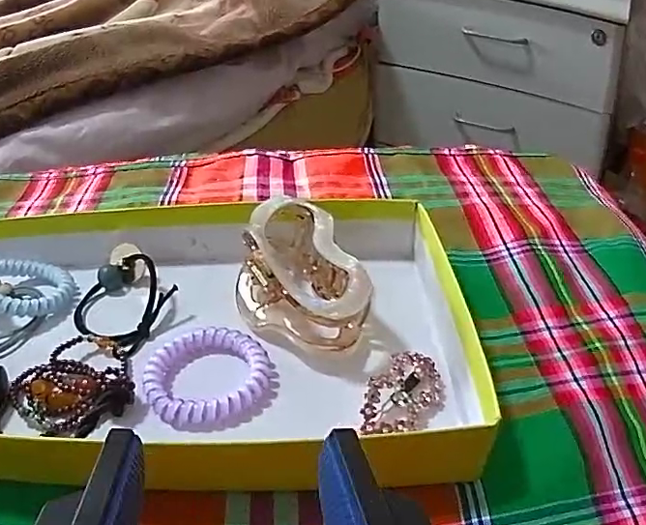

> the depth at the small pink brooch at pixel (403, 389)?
It's about 9.1 inches away.
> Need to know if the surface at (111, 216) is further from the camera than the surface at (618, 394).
Yes.
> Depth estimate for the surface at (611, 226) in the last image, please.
The depth is 13.8 inches.
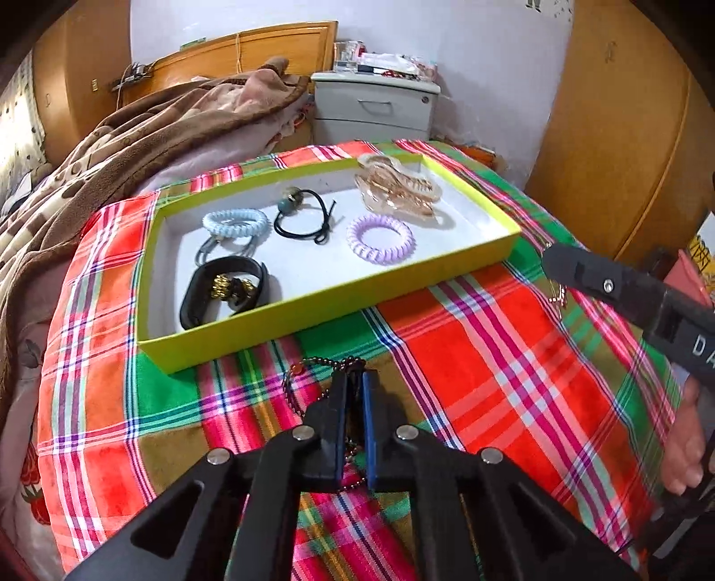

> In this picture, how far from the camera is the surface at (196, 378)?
Roughly 5.3 inches.
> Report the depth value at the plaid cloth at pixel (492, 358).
I'd estimate 6.1 inches.
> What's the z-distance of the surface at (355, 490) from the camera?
It's about 4.2 inches away.
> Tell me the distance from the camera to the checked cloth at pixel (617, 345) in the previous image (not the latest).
Around 10.3 inches.
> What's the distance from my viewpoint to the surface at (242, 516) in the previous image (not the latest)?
It's roughly 7.6 inches from the lens.
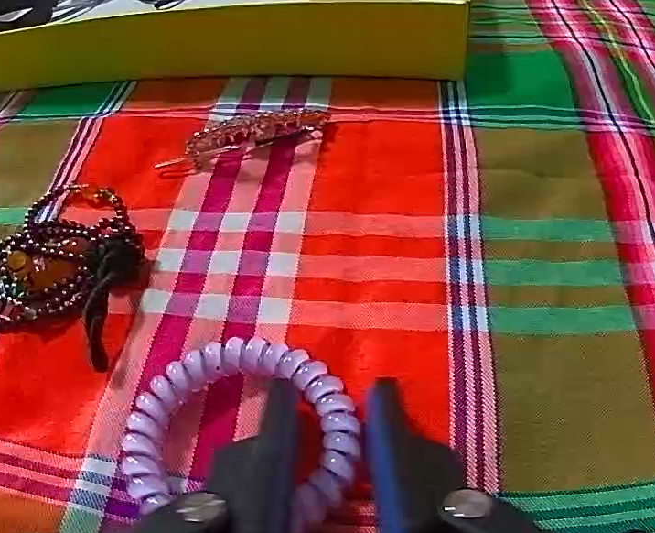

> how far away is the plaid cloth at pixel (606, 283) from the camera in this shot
Around 5.7 inches.
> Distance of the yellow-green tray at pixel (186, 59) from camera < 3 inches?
No.
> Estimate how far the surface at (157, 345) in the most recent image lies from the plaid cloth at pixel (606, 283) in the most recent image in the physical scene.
It's about 4.9 inches.
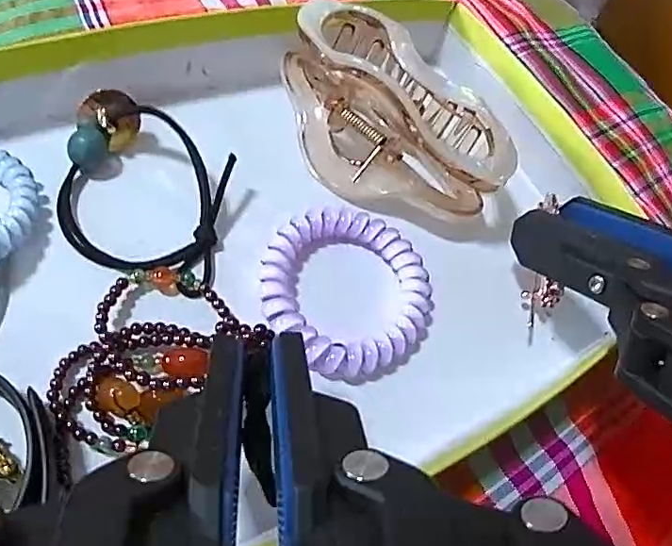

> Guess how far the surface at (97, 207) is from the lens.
It's roughly 6.3 inches from the lens.
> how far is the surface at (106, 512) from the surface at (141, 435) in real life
Approximately 2.5 inches.
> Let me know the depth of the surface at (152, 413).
5.2 inches, roughly.
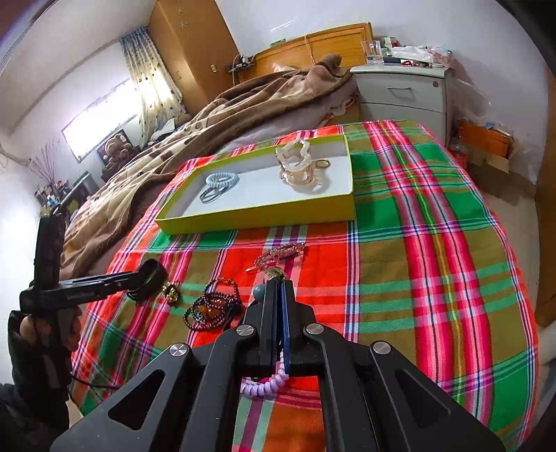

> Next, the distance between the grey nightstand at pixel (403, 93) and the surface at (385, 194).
roughly 27.7 inches
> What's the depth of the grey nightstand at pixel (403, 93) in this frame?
The depth is 22.6 inches.
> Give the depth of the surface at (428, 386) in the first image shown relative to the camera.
Maybe 9.4 inches.
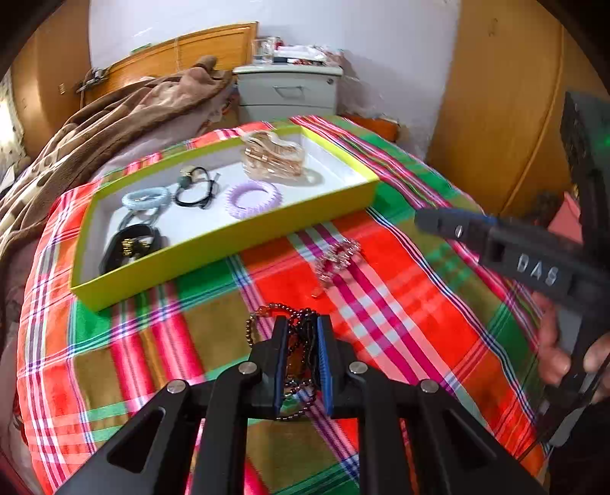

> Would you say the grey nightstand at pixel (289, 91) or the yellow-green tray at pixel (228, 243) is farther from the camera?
The grey nightstand is farther.
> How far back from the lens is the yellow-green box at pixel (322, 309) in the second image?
5.8 inches from the camera.
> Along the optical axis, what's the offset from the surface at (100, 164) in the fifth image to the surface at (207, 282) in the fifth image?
Approximately -62.1 inches.
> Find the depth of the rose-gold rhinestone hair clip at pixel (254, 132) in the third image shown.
It's 7.4 inches away.
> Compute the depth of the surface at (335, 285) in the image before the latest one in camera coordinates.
Depth: 6.5 inches.
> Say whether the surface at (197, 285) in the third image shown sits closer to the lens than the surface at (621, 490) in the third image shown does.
No.
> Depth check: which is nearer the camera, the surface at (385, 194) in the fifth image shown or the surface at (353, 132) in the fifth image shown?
The surface at (385, 194) in the fifth image shown is in front.
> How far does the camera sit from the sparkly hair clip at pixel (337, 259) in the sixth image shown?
It's roughly 6.7 inches from the lens.
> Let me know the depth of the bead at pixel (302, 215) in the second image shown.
It's about 8.9 inches away.
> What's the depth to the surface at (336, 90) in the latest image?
The camera is 26.7 inches from the surface at (336, 90) in the latest image.
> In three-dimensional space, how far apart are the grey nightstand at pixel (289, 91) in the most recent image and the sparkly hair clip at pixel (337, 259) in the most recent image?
I get 32.2 inches.
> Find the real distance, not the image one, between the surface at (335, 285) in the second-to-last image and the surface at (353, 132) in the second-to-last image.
Roughly 11.7 inches.
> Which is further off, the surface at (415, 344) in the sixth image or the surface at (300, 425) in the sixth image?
The more distant is the surface at (415, 344) in the sixth image.
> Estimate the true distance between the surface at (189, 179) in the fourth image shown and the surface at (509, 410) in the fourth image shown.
4.8 inches
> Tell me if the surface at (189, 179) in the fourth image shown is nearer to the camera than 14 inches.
Yes.
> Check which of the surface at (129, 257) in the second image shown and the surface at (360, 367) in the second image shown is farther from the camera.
The more distant is the surface at (129, 257) in the second image shown.
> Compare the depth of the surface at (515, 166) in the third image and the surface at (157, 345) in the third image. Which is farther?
It's the surface at (515, 166) in the third image.
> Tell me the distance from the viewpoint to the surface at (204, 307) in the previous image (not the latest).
It's 7.2 inches away.
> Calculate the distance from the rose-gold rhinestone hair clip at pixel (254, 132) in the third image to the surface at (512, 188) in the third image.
~3.5 inches
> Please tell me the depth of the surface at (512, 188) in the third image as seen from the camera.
I'd say 6.7 inches.
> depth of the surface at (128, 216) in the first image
I'd estimate 11.9 inches.
